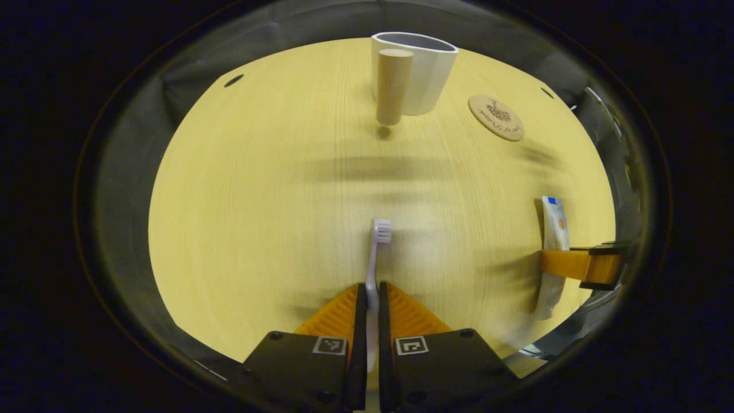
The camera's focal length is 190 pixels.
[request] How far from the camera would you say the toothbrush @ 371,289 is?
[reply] Approx. 128 mm
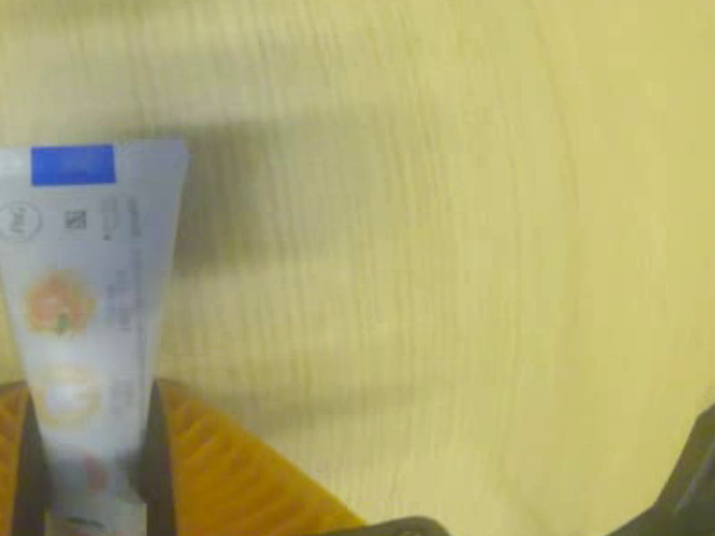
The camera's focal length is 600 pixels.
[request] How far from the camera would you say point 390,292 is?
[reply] Approx. 170 mm
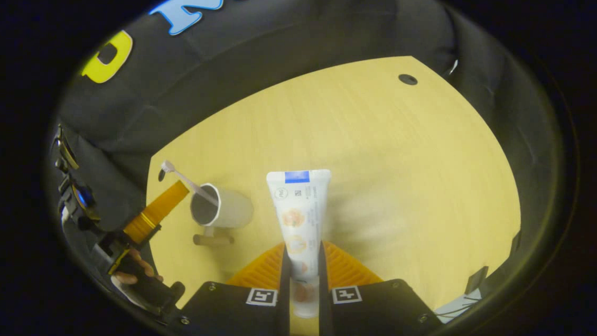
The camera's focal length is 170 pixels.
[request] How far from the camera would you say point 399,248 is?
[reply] Approx. 217 mm
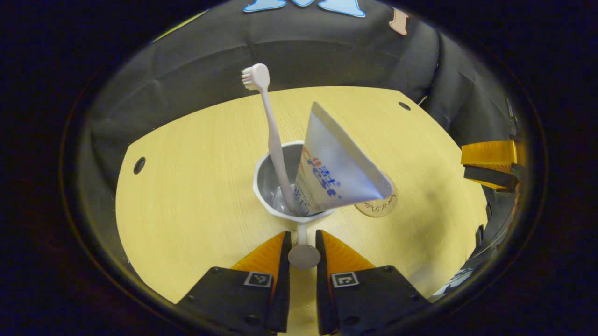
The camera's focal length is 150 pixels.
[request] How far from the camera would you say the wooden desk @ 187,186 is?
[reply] Approx. 213 mm
